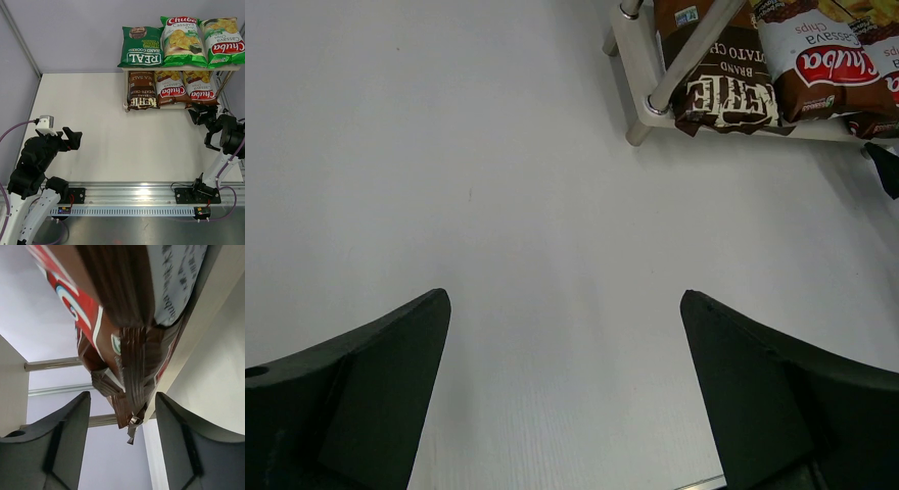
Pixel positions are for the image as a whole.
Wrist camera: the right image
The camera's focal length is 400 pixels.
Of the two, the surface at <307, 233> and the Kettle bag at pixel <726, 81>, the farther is the Kettle bag at pixel <726, 81>.
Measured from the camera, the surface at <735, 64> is 0.47 metres away.
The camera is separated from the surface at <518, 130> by 0.47 metres.
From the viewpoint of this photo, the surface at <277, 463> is 0.06 metres away.
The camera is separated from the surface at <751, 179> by 0.57 metres.
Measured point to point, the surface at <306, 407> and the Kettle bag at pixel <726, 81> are 0.49 metres apart.
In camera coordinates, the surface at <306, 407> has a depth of 0.07 metres.
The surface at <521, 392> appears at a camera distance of 0.36 metres.
